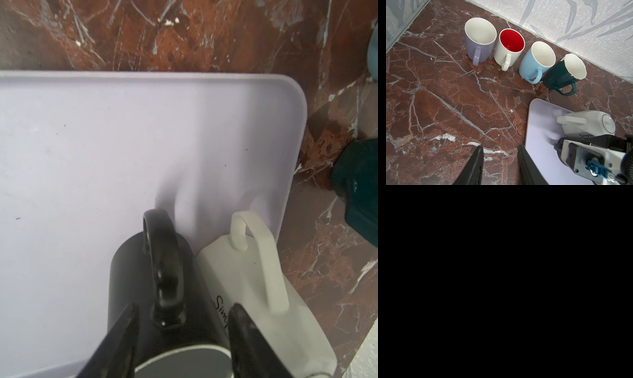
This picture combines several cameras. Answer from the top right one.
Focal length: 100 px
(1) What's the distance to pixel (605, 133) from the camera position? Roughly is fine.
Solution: ~29 cm
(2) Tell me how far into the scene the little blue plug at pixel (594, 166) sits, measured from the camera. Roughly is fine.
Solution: ~14 cm
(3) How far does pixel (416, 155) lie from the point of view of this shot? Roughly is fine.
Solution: ~21 cm
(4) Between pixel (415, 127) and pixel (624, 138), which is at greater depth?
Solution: Pixel (624, 138)
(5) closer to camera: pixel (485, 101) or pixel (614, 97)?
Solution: Pixel (485, 101)
